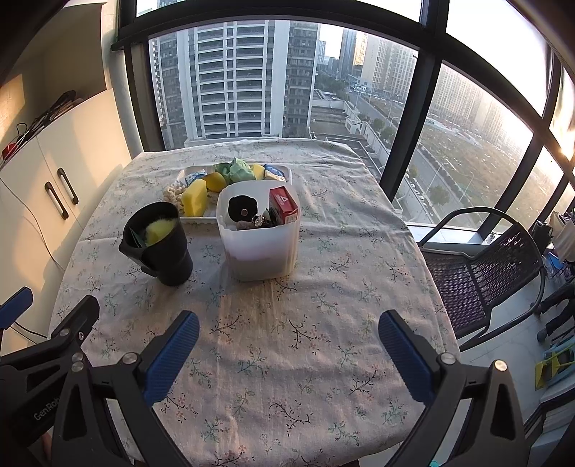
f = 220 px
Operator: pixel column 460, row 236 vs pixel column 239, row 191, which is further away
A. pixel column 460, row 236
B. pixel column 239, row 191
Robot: A. pixel column 460, row 236
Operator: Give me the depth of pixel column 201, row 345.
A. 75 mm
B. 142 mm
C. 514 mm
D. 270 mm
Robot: D. 270 mm
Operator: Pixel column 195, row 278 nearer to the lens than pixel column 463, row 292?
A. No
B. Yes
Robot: B. Yes
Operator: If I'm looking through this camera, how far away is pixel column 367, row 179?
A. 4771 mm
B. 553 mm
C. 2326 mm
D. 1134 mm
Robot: B. 553 mm
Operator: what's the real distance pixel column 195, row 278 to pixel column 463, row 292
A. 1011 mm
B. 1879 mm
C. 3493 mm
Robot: A. 1011 mm
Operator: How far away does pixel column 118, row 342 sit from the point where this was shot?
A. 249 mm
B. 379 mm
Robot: A. 249 mm
